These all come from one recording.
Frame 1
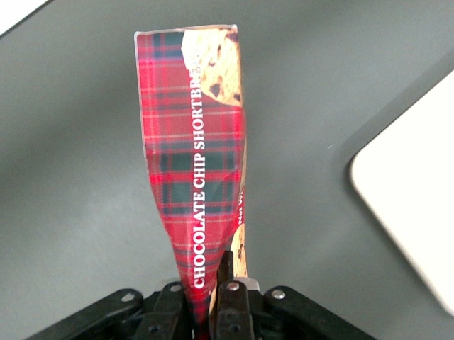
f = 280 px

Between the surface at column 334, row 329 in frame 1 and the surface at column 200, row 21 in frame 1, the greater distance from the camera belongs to the surface at column 200, row 21 in frame 1.
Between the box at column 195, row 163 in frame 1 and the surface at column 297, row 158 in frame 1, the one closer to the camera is the box at column 195, row 163 in frame 1.
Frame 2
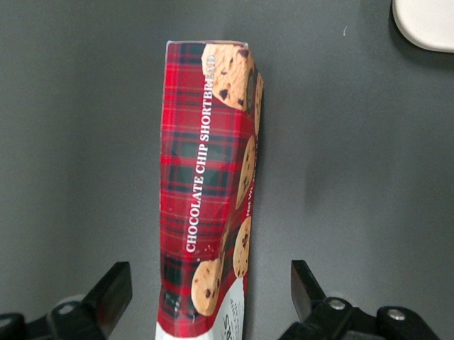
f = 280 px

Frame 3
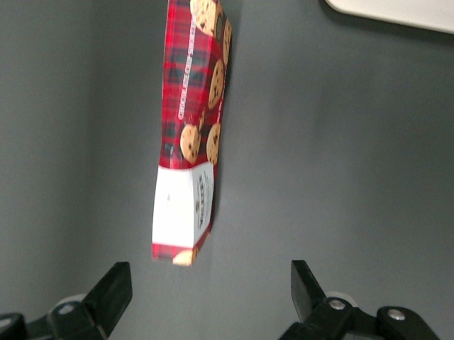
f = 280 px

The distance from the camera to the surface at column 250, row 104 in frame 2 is fifteen centimetres.
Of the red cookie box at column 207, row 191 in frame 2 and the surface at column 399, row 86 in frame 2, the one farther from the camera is the surface at column 399, row 86 in frame 2.
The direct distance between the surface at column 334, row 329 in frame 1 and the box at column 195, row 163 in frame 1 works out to seven centimetres.
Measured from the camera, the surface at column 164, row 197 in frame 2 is thirteen centimetres away.
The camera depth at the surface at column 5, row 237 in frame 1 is twenty-eight centimetres.
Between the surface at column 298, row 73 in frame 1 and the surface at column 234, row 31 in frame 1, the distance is twenty-four centimetres.
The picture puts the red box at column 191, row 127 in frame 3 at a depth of twenty-three centimetres.
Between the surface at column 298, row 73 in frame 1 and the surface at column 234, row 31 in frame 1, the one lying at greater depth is the surface at column 298, row 73 in frame 1.
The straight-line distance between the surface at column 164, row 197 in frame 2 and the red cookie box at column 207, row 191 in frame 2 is two centimetres.
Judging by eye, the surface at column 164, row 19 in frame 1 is thirty centimetres from the camera.
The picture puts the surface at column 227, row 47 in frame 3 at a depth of twenty-eight centimetres.
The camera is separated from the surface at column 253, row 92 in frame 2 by fifteen centimetres.
